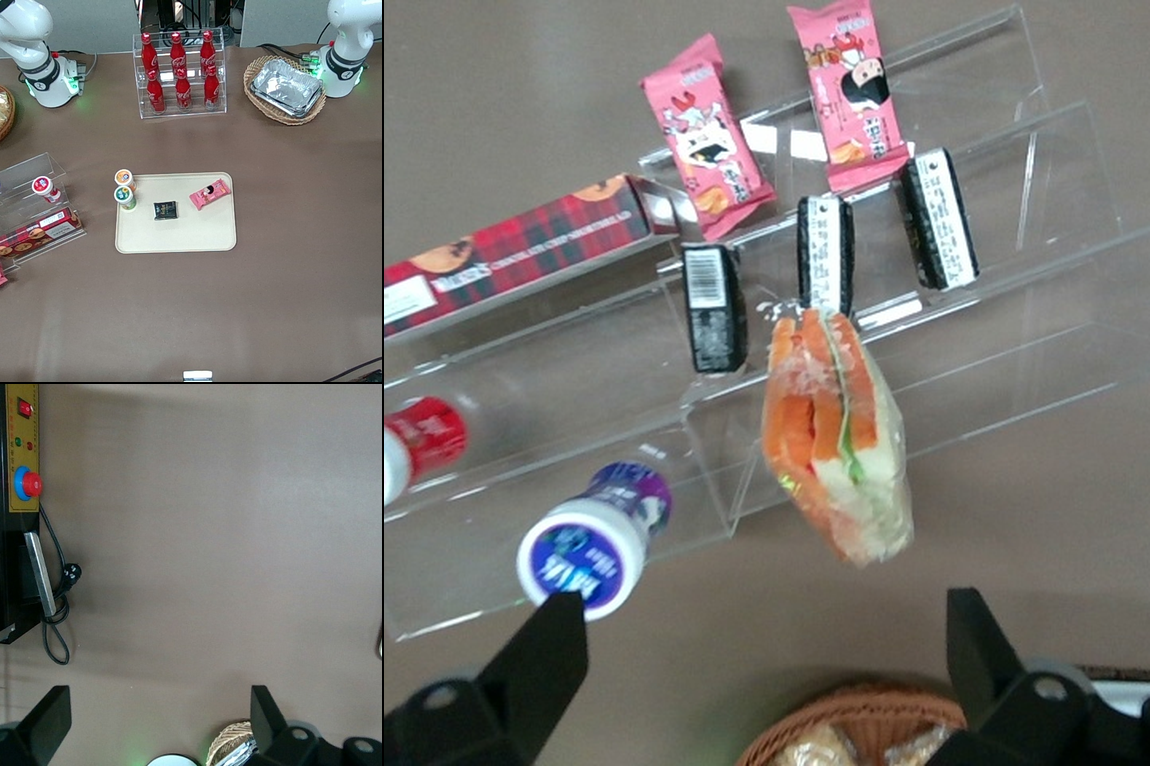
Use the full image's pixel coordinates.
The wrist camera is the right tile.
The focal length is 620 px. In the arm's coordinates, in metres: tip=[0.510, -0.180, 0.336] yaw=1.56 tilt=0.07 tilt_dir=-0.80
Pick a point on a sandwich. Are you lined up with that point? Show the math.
Sandwich: pixel (838, 441)
Going straight down, the gripper lands at: (800, 466)
Offset right in the picture ≈ 0.016 m
Offset up in the picture ≈ 0.012 m
Picture right, in the arm's axes = (cos(yaw), sin(yaw)) = (cos(1.56), sin(1.56)) = (0.011, 1.000)
Picture up, in the arm's axes = (-sin(yaw), cos(yaw)) = (-1.000, 0.011)
Move = offset right × picture right + offset up × picture up = 0.016 × (0.011, 1.000) + 0.012 × (-1.000, 0.011) = (-0.012, 0.016) m
New position = tip + move = (0.510, -0.180) + (-0.012, 0.016) = (0.498, -0.164) m
Distance to move = √((-0.012)² + 0.016²) = 0.02000 m
Lined up (within 0.02 m)? 0.02000 ≥ 0.02, so no
